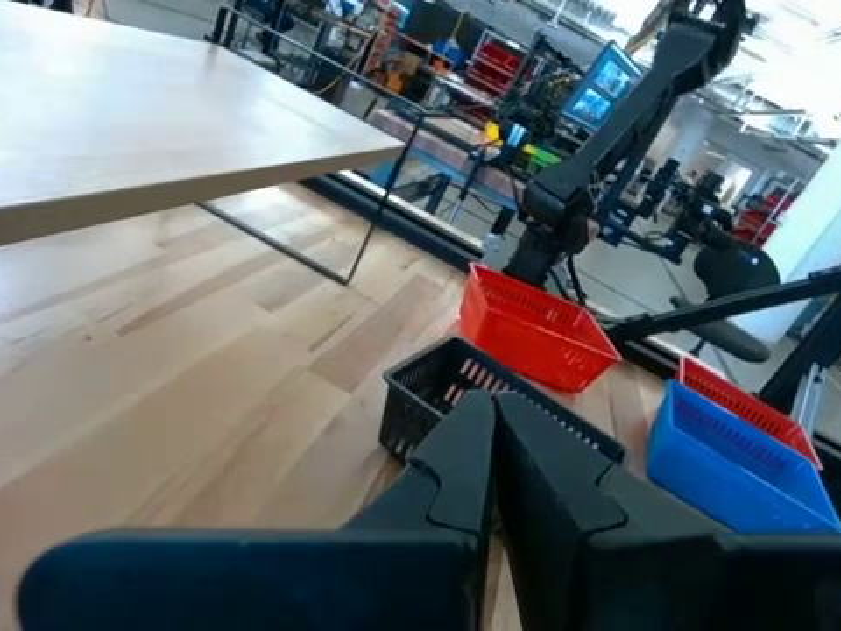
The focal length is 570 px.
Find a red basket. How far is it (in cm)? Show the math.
Pixel: (538, 332)
Edge pixels: (463, 303), (610, 365)
Size in the image = √((610 − 463)² + (365 − 303)²) = 160 px
Actual size ≈ 16.0 cm
Distance = focal length × actual size ÷ size in the image = 570 × 16.0 ÷ 160 = 57.0 cm
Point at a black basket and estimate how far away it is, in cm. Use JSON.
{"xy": [449, 368], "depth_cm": 43.8}
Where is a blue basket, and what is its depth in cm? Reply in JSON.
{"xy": [720, 463], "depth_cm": 46.8}
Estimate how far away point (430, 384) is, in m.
0.426
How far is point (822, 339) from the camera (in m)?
0.690
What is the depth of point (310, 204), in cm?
71.4
